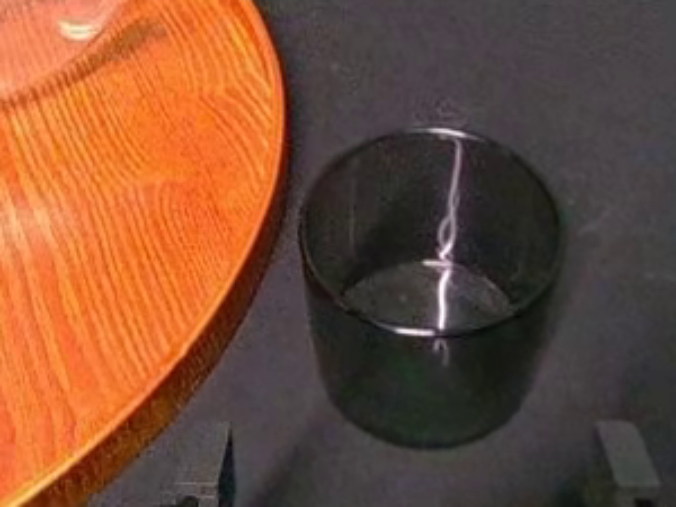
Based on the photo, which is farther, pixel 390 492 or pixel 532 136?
pixel 532 136

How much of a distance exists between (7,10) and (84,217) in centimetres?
7.4

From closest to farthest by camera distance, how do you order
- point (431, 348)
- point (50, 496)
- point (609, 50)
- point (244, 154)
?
point (431, 348) → point (50, 496) → point (244, 154) → point (609, 50)

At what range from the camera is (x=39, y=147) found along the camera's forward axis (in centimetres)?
31.7

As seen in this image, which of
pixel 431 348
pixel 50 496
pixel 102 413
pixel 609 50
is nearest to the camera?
pixel 431 348

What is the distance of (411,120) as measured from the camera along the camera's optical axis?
1.046ft

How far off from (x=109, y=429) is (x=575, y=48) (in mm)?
223

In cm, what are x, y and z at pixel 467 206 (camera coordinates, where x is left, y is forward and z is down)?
(-3.7, 25.4, -1.4)

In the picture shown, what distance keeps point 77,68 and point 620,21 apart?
21.5cm

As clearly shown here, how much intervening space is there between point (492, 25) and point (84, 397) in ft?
0.69

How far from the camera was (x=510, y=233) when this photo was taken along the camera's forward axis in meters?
0.25

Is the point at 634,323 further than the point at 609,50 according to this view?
No

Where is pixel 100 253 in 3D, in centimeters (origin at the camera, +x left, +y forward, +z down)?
(7.5, 28.6, 0.0)

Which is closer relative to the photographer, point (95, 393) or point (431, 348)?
point (431, 348)

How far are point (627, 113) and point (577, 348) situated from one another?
103mm

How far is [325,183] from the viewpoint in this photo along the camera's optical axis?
229 millimetres

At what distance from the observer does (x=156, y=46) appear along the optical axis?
1.140 ft

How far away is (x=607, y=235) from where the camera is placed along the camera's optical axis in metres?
0.28

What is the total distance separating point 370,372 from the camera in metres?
0.22

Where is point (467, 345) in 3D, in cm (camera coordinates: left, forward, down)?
(-3.0, 20.4, 2.1)

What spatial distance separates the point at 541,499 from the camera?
23.2cm

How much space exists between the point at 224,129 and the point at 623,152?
14.1cm

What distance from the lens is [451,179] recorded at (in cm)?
24.8
